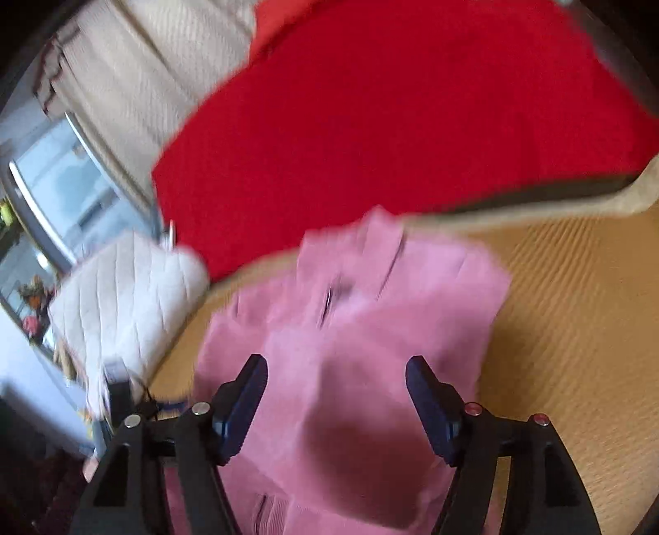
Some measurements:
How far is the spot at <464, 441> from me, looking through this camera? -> 62 mm.
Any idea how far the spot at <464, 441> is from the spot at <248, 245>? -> 585 mm.
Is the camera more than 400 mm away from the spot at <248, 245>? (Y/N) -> Y.
